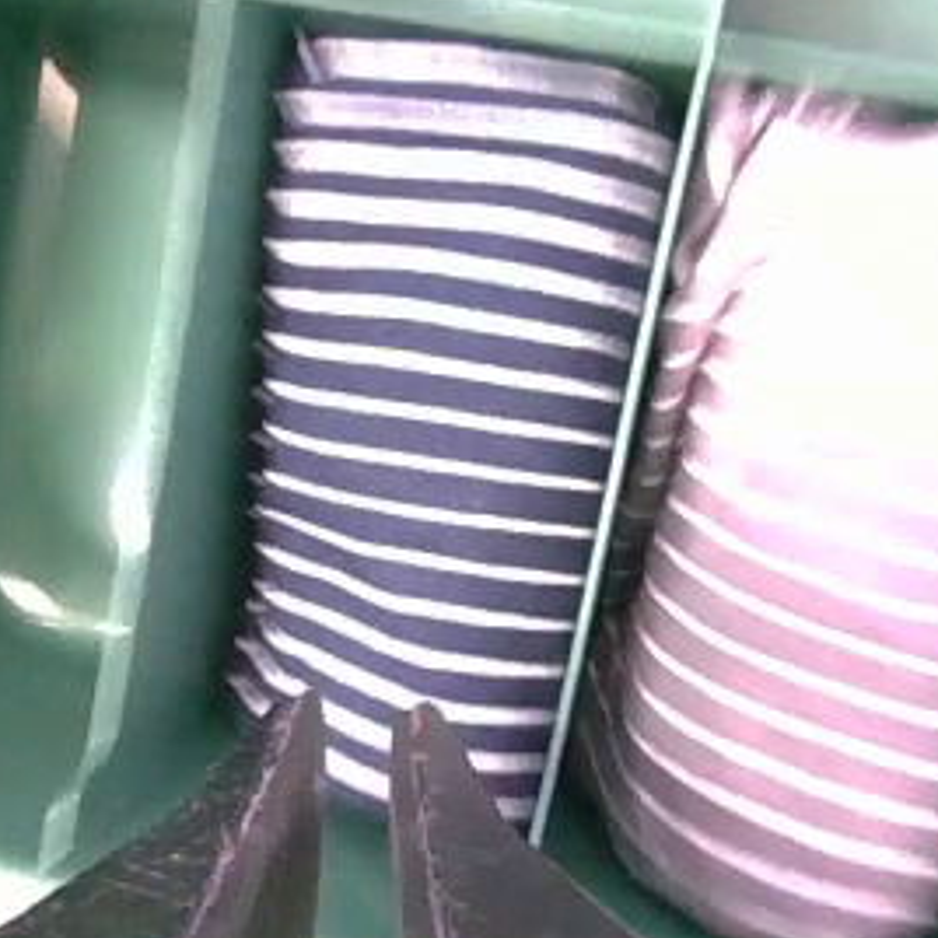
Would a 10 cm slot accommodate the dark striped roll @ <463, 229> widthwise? yes
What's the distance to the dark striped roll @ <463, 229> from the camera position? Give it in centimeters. 17.6
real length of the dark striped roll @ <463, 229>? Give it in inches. 3.9
